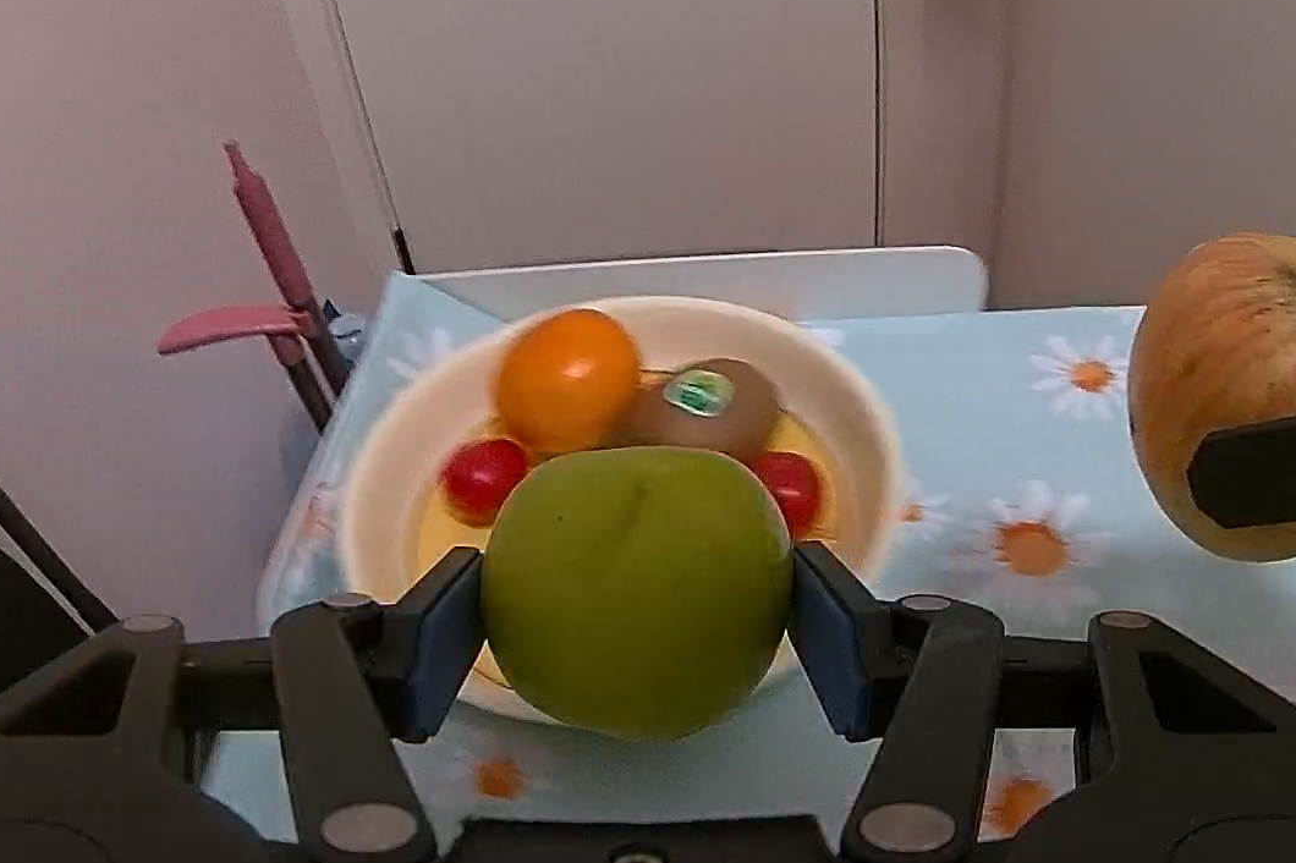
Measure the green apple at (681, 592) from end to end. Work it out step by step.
Actual size ≈ 4.5 cm
Edge pixels: (483, 592), (789, 592)
Size in pixels = 789 - 483 = 306 px
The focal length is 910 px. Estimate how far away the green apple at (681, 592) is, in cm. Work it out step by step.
Depth = focal length * actual size / size in pixels = 910 * 4.5 / 306 = 13.4 cm
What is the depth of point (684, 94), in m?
1.27
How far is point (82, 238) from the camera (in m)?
0.77
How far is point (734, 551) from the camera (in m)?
0.13
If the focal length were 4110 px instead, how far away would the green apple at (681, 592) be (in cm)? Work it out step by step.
Depth = focal length * actual size / size in pixels = 4110 * 4.5 / 306 = 60.4 cm
